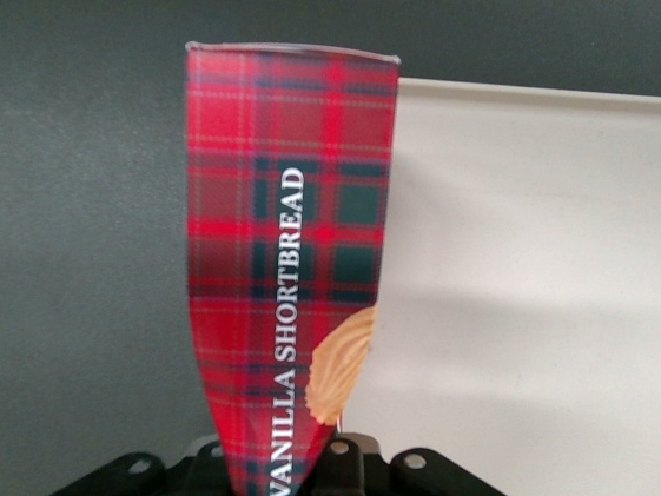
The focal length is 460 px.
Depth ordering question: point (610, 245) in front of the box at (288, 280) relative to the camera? no
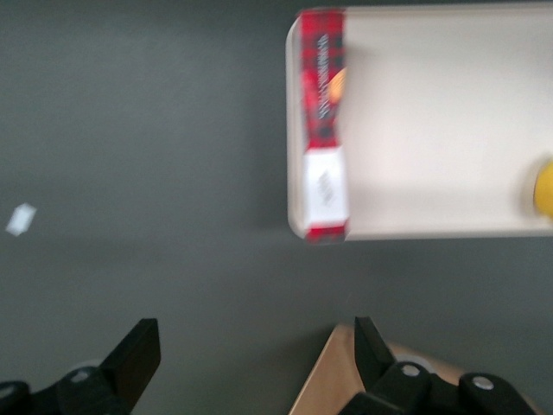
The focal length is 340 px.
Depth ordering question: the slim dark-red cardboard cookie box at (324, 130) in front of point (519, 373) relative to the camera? yes
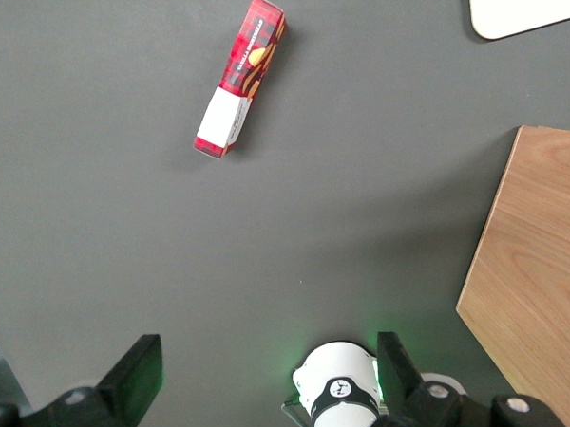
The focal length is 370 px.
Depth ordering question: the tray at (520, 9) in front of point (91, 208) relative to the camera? yes
